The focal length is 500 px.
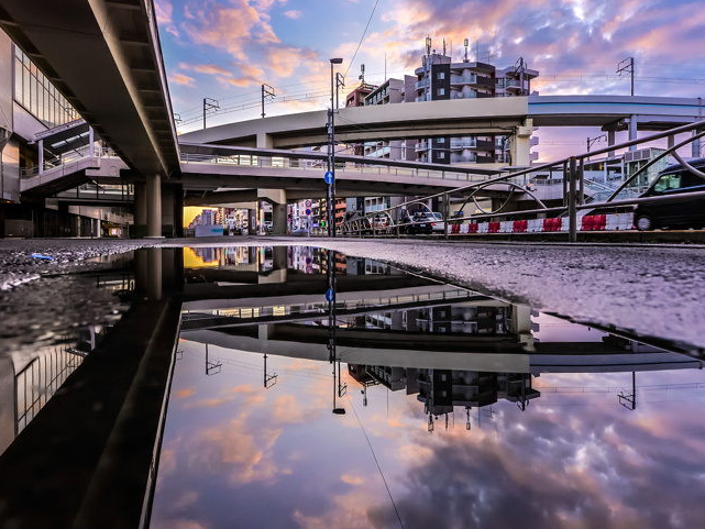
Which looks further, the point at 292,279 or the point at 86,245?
the point at 86,245

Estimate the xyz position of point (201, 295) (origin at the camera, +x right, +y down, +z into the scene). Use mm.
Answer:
(-631, 126, 2143)

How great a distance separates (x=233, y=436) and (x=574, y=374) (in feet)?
1.94

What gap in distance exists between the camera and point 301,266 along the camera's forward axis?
13.5ft

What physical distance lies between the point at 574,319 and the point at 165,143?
21.9m

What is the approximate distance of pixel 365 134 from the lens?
138ft

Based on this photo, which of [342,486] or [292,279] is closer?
[342,486]

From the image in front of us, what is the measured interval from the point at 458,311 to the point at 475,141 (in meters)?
70.0

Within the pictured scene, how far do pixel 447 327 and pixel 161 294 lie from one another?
4.07 feet

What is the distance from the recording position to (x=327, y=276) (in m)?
3.03

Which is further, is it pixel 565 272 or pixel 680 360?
pixel 565 272

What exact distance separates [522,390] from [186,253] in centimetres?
616

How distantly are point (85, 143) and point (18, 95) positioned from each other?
34.5 feet

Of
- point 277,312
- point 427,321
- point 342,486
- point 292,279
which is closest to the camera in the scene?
point 342,486

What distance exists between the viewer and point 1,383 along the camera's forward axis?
0.75m

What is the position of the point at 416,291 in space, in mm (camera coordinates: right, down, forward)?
(279, 115, 2126)

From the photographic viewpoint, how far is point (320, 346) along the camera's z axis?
1171 millimetres

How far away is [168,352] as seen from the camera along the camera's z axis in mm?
1053

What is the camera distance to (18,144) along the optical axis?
3159cm

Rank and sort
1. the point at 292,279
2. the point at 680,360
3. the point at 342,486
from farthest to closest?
the point at 292,279
the point at 680,360
the point at 342,486

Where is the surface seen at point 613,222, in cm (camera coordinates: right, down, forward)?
(745, -120, 1376)

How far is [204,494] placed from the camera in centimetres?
50

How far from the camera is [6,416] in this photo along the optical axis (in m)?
0.65
